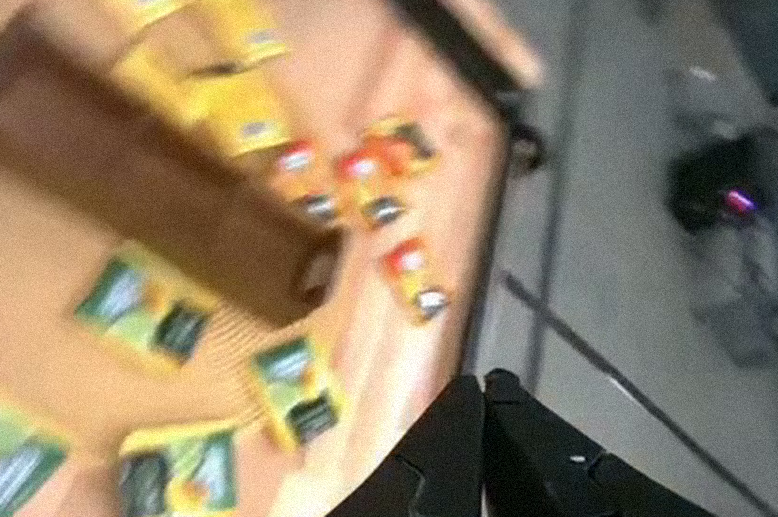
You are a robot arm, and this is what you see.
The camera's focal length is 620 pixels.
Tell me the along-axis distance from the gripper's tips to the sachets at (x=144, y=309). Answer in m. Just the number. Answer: 0.281
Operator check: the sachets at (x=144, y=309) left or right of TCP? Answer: left
